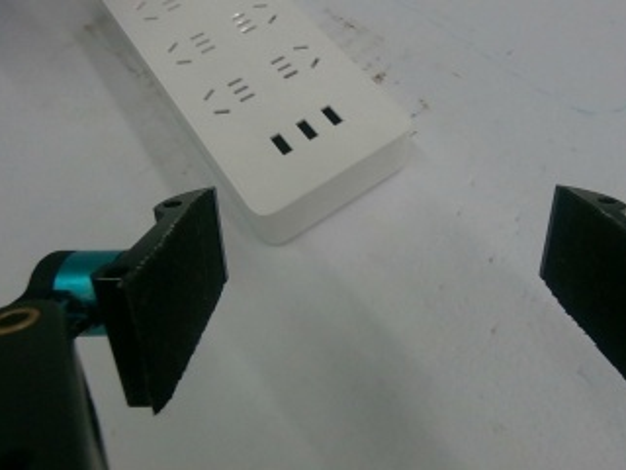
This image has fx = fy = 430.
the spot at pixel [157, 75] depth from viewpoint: 222 millimetres
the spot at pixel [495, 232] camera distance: 197 millimetres
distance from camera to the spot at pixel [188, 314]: 93 millimetres
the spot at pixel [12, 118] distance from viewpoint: 258 millimetres
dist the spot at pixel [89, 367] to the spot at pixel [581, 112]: 273 millimetres
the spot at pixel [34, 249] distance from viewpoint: 217 millimetres
